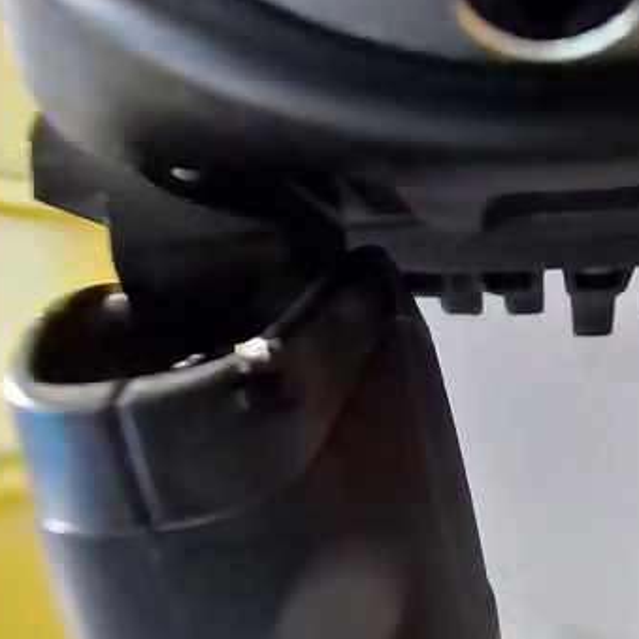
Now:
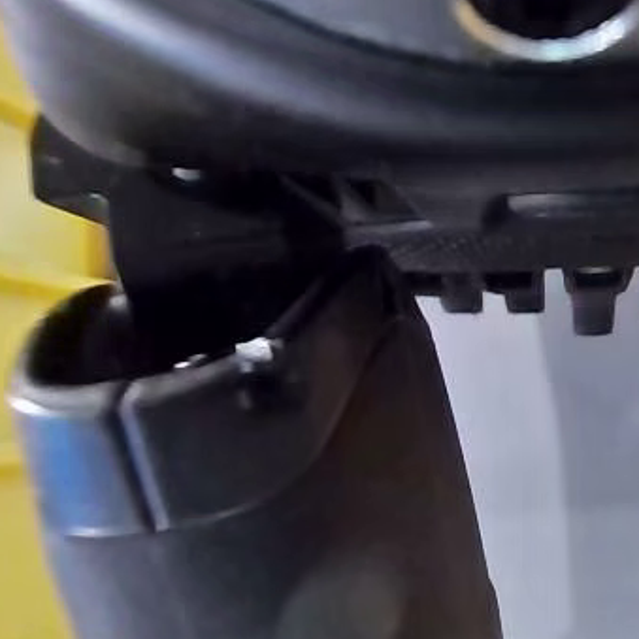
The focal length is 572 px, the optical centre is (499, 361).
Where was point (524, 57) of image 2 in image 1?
moved
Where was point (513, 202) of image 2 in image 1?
on the gripper
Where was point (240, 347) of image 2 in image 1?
on the gripper
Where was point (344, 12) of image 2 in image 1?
moved
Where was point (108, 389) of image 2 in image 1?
on the gripper
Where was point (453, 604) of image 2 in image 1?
on the gripper
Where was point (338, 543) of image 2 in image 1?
on the gripper
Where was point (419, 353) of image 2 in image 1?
on the gripper
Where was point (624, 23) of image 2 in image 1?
moved
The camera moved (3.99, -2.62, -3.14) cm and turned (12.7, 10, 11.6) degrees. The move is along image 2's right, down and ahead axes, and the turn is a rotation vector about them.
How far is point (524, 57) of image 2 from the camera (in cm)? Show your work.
Same point in image 1: it moved, so can't triangulate
Depth ≈ 5.7 cm
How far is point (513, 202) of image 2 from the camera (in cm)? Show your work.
Same point in image 1: it moves with the camera, so can't triangulate
Depth ≈ 5.6 cm
